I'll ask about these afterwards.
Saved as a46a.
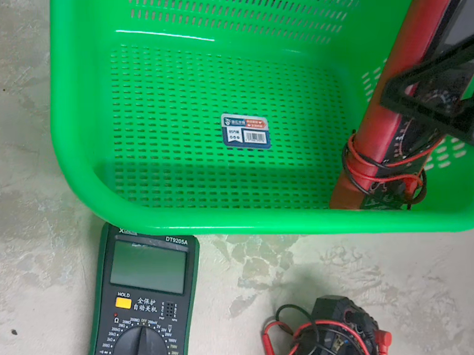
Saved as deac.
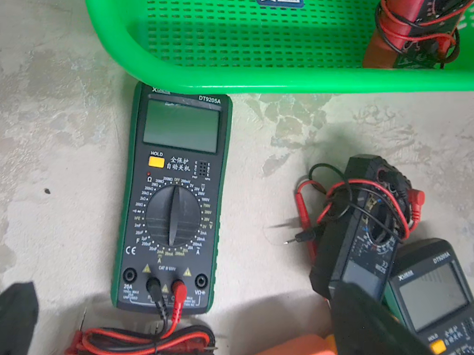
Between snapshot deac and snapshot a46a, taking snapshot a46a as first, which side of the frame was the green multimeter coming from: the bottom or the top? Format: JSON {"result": "the bottom"}
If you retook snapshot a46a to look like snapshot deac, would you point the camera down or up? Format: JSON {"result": "down"}
